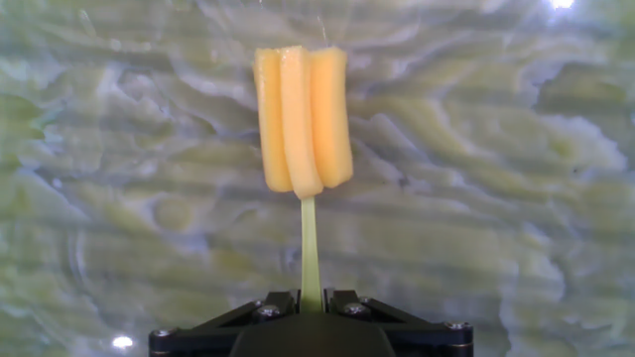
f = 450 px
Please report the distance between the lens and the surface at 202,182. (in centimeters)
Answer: 29.2 cm.
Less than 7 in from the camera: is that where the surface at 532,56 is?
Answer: Nope.
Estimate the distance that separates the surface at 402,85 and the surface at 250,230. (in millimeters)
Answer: 137 mm.
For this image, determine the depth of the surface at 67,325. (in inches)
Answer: 14.0 in.
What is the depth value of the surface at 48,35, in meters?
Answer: 0.263 m.
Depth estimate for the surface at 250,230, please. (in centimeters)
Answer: 30.2 cm.
